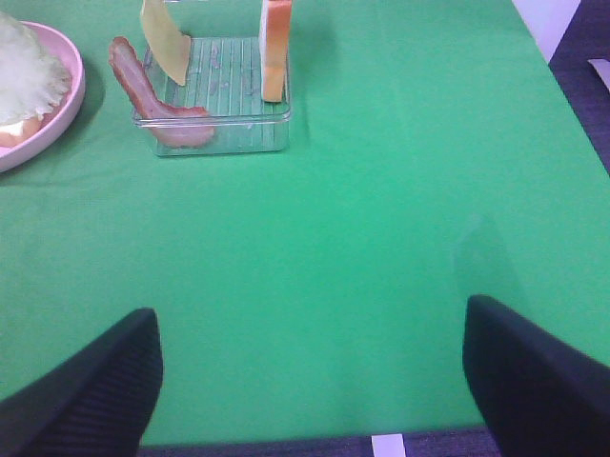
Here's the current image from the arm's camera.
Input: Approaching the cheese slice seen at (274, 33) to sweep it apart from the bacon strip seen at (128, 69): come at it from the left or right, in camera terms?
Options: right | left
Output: left
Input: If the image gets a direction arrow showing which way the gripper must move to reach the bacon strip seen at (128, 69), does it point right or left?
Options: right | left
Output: left
